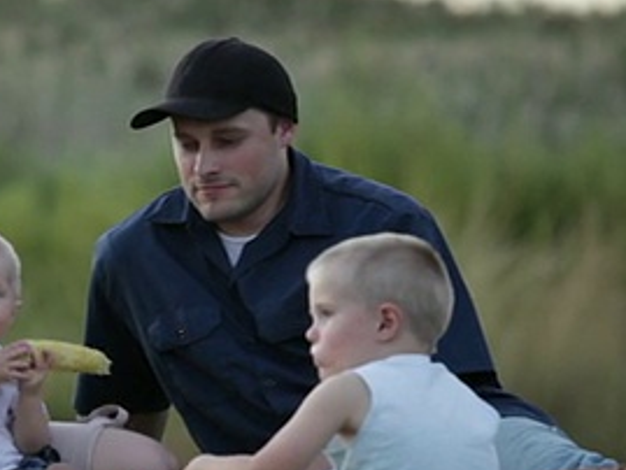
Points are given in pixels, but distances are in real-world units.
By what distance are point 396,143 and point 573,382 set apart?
2.28 meters

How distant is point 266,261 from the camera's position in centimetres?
2166

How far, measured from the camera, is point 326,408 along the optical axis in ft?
58.0

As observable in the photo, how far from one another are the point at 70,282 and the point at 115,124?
3.00 meters

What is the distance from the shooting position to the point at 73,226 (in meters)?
43.8

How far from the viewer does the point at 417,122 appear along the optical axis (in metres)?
43.1

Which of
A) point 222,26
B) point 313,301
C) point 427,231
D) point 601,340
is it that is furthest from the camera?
point 222,26

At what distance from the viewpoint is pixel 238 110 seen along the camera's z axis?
2102 cm

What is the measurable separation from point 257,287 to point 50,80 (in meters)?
26.0

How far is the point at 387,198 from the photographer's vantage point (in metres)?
21.8

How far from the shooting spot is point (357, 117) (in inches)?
1682

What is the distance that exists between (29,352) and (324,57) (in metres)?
26.2

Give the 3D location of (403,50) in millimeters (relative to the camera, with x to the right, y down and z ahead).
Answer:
(690, -1407, 47391)

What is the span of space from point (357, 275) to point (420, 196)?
2399 cm

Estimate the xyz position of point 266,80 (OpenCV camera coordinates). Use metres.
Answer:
(-0.16, -0.53, 21.20)

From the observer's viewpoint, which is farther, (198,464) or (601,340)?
(601,340)

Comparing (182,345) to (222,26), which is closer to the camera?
(182,345)

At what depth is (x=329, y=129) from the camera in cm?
4256

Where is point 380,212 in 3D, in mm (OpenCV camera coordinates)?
(235, -77, 21734)

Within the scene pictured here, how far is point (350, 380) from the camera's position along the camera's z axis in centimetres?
1779

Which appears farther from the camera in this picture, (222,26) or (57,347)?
(222,26)

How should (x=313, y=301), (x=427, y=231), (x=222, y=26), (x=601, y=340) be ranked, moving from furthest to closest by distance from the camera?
(x=222, y=26), (x=601, y=340), (x=427, y=231), (x=313, y=301)

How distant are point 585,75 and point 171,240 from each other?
24825mm
